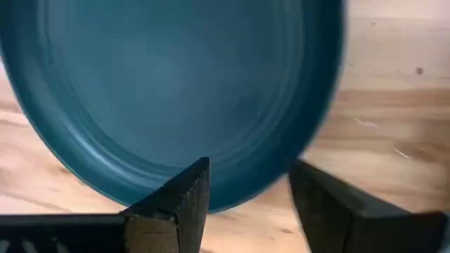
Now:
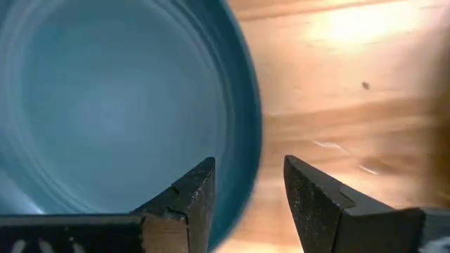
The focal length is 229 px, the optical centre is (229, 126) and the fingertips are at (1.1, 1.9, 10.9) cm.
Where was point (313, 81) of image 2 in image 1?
[368, 60]
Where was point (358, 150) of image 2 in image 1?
[395, 133]
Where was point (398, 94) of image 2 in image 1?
[449, 84]
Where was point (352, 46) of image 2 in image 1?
[417, 30]
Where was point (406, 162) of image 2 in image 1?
[442, 151]
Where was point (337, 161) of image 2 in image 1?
[373, 141]
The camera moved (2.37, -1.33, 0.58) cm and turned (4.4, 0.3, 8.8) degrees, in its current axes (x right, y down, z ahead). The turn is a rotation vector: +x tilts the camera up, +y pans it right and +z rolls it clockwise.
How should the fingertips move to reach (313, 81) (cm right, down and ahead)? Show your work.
Same point in image 1: (368, 60)
Lens distortion: small
Corrected for the turn = (368, 60) rotated by (-4.4, -0.3, -8.8) degrees = (353, 59)
Shift in x = 353 - 313 = 40 px
Pixels from centre = 353 - 229 = 124 px
Depth = (focal length · move right - pixels from centre · move ahead) / shift = (229 · 2.37 - 124 · 0.58) / 40 = (542.73 - 71.92) / 40 = 470.81 / 40 = 11.8 cm
Right of the camera = (x - centre x) · depth / focal length = (313 - 229) · 11.8 / 229 = 4.3 cm
Down from the camera = (y - centre y) · depth / focal length = (81 - 126) · 11.8 / 229 = -2.3 cm
Offset = (right, down, depth) - fingertips = (4.3, -2.3, 11.8) - (1.1, 1.9, 10.9) = (3.2, -4.2, 0.9) cm
If I closed now, would that point be between the fingertips? no
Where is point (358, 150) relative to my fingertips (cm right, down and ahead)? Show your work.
Same point in image 1: (395, 133)
Lens distortion: small
Corrected for the turn = (395, 133) rotated by (-4.4, -0.3, -8.8) degrees = (394, 125)
Shift in x = 394 - 358 = 36 px
Pixels from centre = 394 - 229 = 165 px
Depth = (focal length · move right - pixels from centre · move ahead) / shift = (229 · 2.37 - 165 · 0.58) / 36 = (542.73 - 95.7) / 36 = 447.03 / 36 = 12.4 cm
Right of the camera = (x - centre x) · depth / focal length = (358 - 229) · 12.4 / 229 = 7.0 cm
Down from the camera = (y - centre y) · depth / focal length = (150 - 126) · 12.4 / 229 = 1.3 cm
Offset = (right, down, depth) - fingertips = (7.0, 1.3, 12.4) - (1.1, 1.9, 10.9) = (5.9, -0.6, 1.5) cm
If I closed now, would that point be between the fingertips? no
